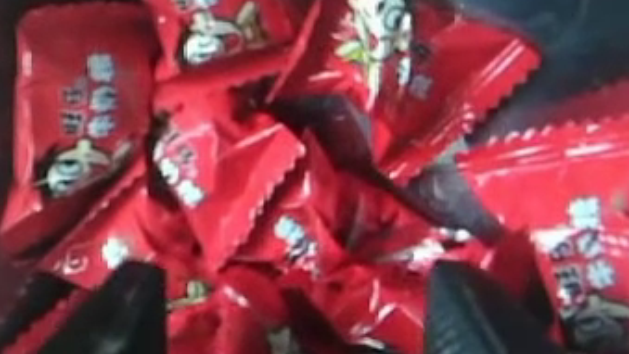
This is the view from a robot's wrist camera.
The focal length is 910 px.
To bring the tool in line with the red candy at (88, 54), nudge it left.
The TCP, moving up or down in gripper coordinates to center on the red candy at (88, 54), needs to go 1.0 inches up.
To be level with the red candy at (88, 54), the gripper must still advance 1.3 inches.
